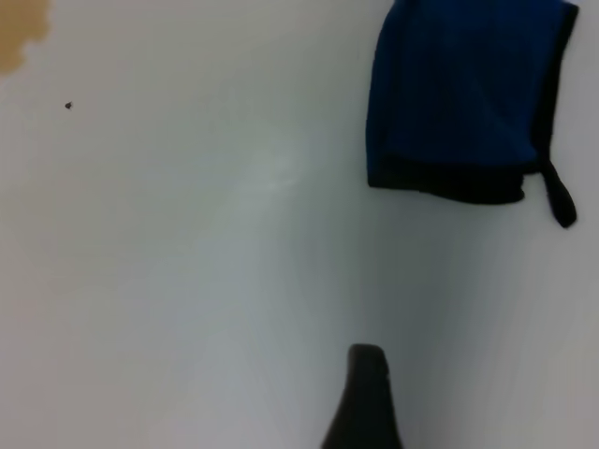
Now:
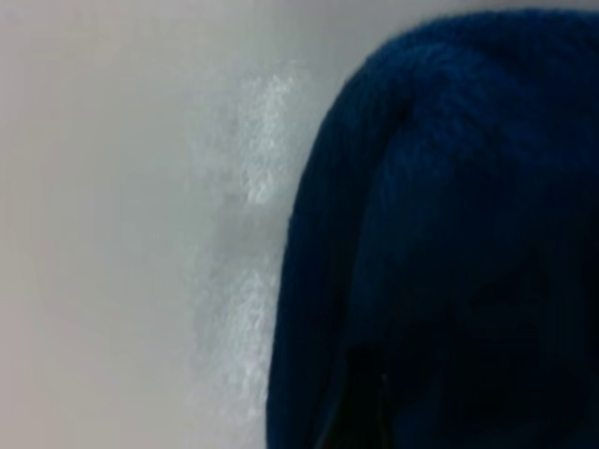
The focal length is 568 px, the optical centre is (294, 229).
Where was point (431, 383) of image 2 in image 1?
[426, 131]
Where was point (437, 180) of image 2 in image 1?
[425, 47]
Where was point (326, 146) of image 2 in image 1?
[383, 39]
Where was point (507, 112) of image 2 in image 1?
[448, 23]
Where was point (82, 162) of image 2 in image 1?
[289, 48]
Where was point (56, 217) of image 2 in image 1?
[277, 70]
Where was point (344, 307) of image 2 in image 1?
[391, 100]
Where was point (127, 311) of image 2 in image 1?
[300, 111]
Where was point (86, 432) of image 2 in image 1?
[278, 168]
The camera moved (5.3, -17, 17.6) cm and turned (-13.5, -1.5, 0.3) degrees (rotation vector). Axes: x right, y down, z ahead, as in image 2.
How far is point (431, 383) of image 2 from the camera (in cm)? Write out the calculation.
Same point in image 1: (426, 131)
Lens distortion: small
With the camera's turn undone = (426, 131) rotated by (13.5, 1.5, -0.3) degrees = (451, -18)
Parallax in y = -18 − 383 = -401 px
Pixels from centre = -18 − 229 = -247 px
Depth = (focal length × move down − pixels from centre × move ahead) / parallax = (568 × (-17) − (-247) × 17.6) / (-401) = (-9656 − (-4347.2)) / (-401) = -5308.8 / (-401) = 13.2 cm
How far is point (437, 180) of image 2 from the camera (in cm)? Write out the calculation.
Same point in image 1: (425, 47)
Lens distortion: small
With the camera's turn undone = (425, 47) rotated by (13.5, 1.5, -0.3) degrees = (455, -119)
Parallax in y = -119 − 180 = -299 px
Pixels from centre = -119 − 229 = -348 px
Depth = (focal length × move down − pixels from centre × move ahead) / parallax = (568 × (-17) − (-348) × 17.6) / (-299) = (-9656 − (-6124.8)) / (-299) = -3531.2 / (-299) = 11.8 cm
